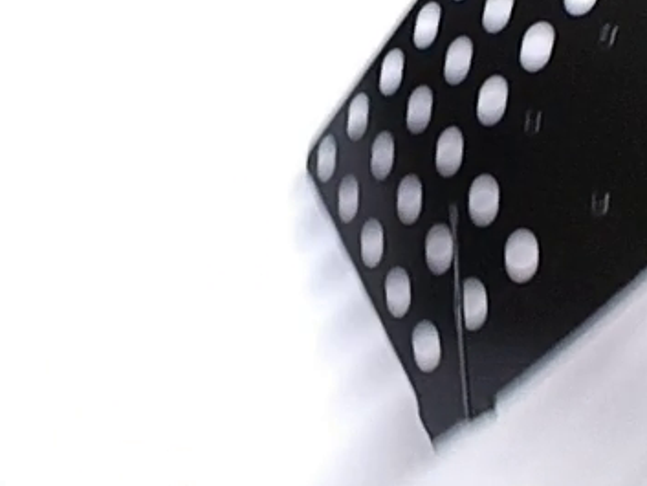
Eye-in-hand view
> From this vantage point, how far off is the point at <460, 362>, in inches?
Close to 12.6 in.
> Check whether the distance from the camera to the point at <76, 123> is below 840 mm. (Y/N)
Y.
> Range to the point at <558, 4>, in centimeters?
Maybe 29.2 cm.
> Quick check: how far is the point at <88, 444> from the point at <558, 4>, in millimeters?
Close to 526 mm.
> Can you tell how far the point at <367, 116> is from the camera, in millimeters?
420 mm.
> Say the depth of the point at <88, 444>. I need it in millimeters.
Roughly 534 mm from the viewpoint.
